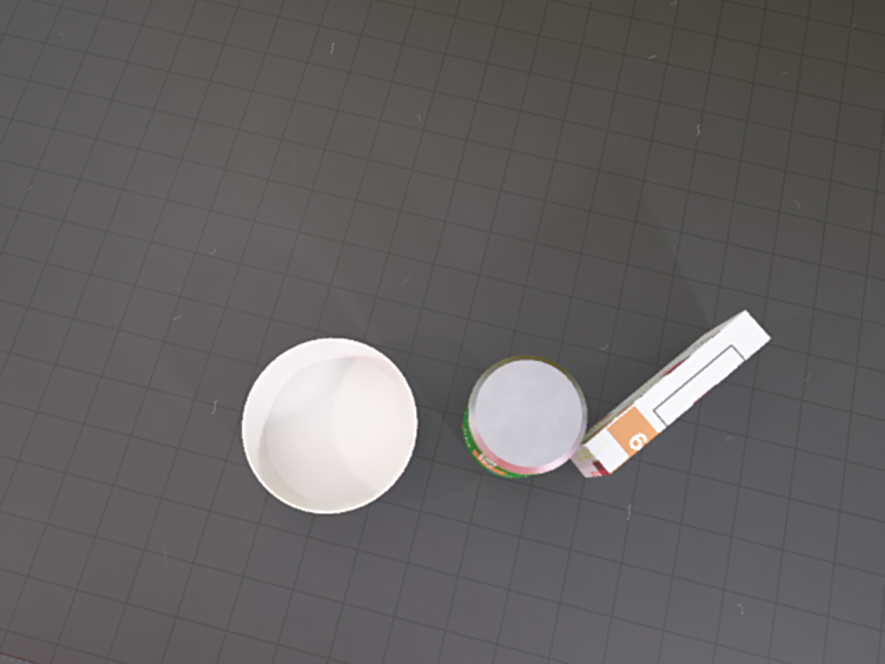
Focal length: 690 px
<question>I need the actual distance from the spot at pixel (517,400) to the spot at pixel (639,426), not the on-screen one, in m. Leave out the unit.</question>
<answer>0.092</answer>
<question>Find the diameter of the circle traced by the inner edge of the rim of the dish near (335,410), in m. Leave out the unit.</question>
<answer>0.120</answer>
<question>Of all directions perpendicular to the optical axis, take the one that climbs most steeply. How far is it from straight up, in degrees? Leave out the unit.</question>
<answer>77</answer>
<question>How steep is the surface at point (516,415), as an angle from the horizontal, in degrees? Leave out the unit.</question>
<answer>0</answer>
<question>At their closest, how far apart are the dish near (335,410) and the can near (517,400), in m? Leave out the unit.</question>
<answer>0.034</answer>
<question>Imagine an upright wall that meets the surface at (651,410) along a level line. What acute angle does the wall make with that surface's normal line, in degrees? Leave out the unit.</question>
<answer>0</answer>
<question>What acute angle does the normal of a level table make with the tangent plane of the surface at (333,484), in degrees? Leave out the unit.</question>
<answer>90</answer>
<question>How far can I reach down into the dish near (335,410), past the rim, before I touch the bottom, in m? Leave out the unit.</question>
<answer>0.044</answer>
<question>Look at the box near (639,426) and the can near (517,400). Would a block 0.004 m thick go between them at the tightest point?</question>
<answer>Yes.</answer>
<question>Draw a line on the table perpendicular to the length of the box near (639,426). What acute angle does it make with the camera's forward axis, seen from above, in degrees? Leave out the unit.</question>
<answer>38</answer>
